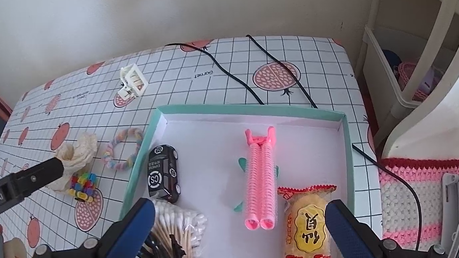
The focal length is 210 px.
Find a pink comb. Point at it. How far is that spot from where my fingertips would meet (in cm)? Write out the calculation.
Where the fingertips would meet: pixel (239, 196), depth ≈ 12.9 cm
Pink comb: pixel (261, 199), depth ≈ 15.8 cm
Ahead = object depth − fingertip depth = 15.8 − 12.9 = 2.9 cm
Right of the fingertips ≈ 1.7 cm
Down from the fingertips ≈ 1.1 cm
Distance = √(ahead² + right² + down²) = √(2.9² + 1.7² + 1.1²) = 3.5 cm
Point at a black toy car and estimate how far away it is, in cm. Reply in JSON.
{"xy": [163, 184], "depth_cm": 19.8}
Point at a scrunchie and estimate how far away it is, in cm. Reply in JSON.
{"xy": [109, 160], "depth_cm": 26.3}
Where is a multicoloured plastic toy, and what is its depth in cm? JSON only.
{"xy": [83, 187], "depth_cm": 21.7}
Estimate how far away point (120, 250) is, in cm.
6.3
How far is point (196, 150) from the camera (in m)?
0.242
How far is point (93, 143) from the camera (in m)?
0.247
